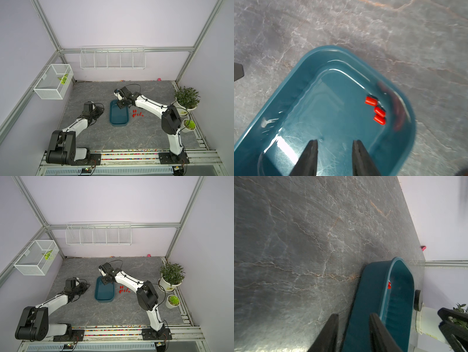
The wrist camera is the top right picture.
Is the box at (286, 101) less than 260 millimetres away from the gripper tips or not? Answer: Yes
